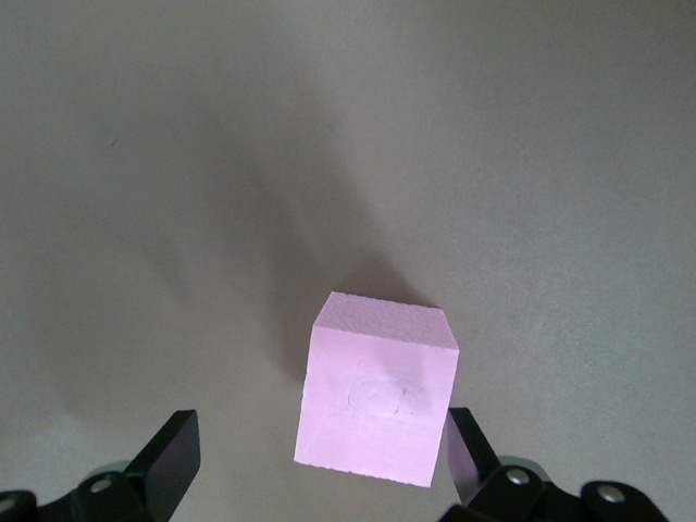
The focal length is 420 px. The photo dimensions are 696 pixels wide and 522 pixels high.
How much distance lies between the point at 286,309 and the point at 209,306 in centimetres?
4.4

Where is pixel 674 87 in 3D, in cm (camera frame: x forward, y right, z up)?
(20.0, 15.5, 8.4)

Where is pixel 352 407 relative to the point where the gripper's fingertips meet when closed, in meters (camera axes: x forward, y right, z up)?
(0.006, 0.012, 0.001)

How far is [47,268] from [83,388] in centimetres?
7.4

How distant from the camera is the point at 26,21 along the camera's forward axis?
0.22 m

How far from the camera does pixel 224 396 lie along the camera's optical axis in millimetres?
242

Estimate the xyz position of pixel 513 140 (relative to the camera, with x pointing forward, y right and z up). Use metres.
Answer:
(0.209, 0.081, 0.061)

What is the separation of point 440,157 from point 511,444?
0.531ft

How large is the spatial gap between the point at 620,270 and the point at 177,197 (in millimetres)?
236

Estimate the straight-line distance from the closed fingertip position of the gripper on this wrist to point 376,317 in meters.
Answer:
0.05

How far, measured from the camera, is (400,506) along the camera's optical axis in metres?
0.24

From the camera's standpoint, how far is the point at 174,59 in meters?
0.22

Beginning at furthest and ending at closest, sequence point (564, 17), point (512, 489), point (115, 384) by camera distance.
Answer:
1. point (115, 384)
2. point (564, 17)
3. point (512, 489)

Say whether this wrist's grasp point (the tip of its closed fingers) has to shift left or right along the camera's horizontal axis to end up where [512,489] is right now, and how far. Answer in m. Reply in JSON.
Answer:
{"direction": "right", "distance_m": 0.049}

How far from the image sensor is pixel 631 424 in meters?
0.23

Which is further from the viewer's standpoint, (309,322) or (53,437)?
(53,437)

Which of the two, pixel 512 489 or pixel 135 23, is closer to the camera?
pixel 512 489

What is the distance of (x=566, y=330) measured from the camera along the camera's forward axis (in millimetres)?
221

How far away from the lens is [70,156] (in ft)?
0.75

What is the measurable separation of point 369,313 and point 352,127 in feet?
0.31

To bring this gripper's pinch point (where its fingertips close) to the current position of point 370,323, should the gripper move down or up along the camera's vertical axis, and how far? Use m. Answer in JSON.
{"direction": "up", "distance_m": 0.034}

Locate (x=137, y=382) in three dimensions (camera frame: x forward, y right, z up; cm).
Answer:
(24.5, -12.5, -7.0)

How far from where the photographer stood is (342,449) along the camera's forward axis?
0.17m

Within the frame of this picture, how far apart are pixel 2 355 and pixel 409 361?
246 millimetres

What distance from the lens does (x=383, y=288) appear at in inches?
8.86

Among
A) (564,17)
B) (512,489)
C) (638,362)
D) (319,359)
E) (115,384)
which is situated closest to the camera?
(512,489)
